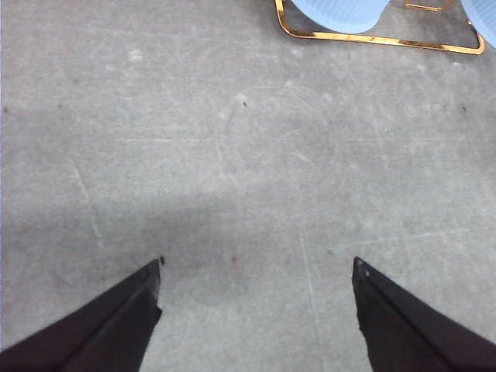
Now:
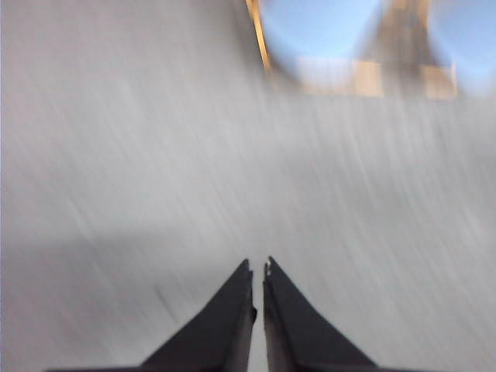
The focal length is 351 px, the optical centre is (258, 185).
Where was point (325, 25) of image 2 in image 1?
out of view
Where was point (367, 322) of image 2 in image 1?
hidden
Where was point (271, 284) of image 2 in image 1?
on the gripper
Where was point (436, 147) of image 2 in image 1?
[455, 105]
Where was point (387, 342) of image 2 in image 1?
hidden
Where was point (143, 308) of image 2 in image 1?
hidden
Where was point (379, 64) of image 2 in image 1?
[399, 12]
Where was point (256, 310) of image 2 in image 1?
on the gripper
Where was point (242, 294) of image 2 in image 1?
on the gripper
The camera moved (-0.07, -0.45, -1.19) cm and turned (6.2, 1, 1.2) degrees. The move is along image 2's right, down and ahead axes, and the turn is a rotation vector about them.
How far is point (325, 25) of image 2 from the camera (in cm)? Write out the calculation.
Match in image 1: out of view, so can't triangulate
Estimated depth ≈ 24.5 cm
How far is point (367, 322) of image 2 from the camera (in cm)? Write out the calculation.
Match in image 1: hidden, so can't triangulate
Estimated depth ≈ 25.4 cm
